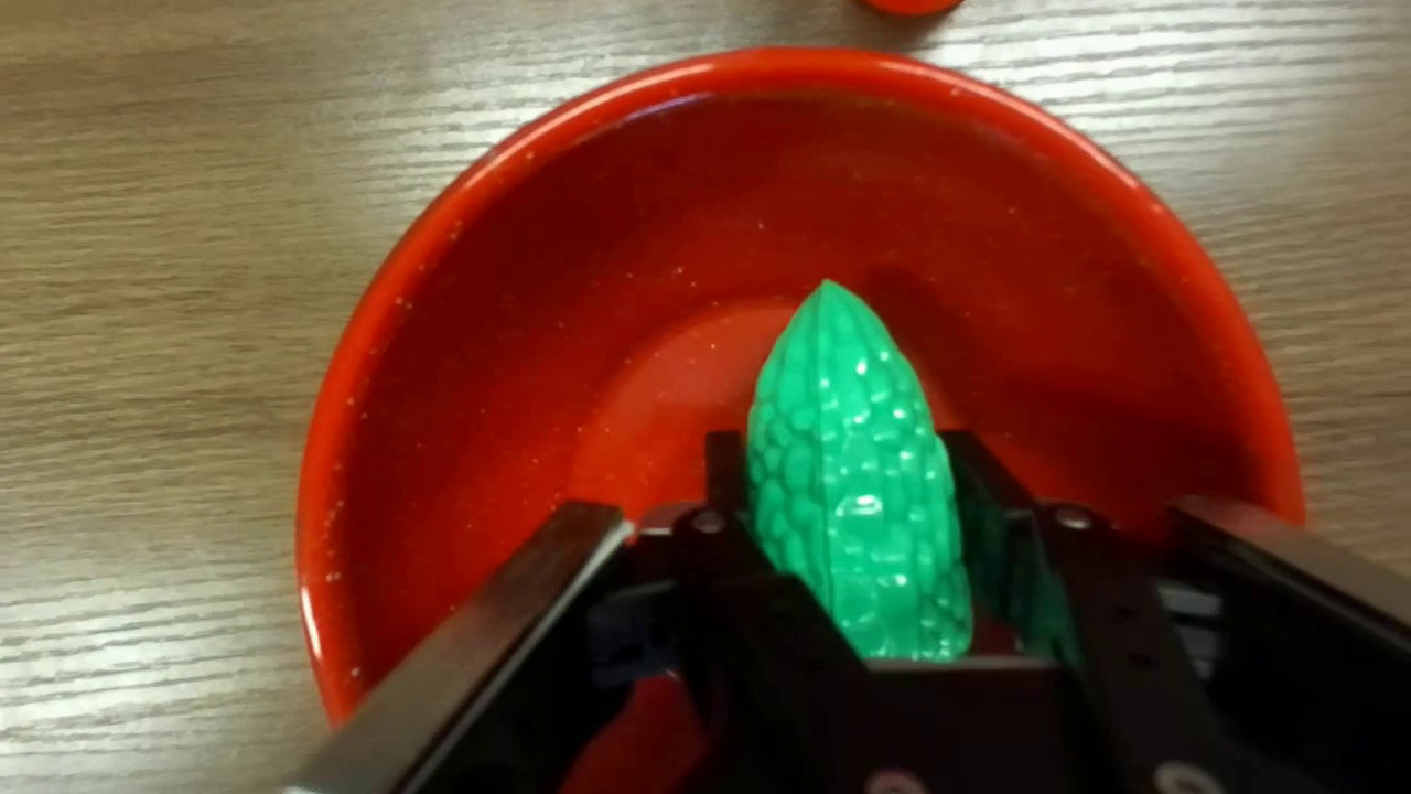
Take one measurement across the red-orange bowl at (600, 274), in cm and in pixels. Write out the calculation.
Physical size ~ 15.0 cm
Edge pixels: (308, 433), (1200, 248)
Apparent size = sqrt((1200 - 308)**2 + (433 - 248)**2) = 911 px
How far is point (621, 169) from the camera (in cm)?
14.8
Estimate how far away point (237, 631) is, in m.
0.19
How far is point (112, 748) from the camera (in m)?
0.19
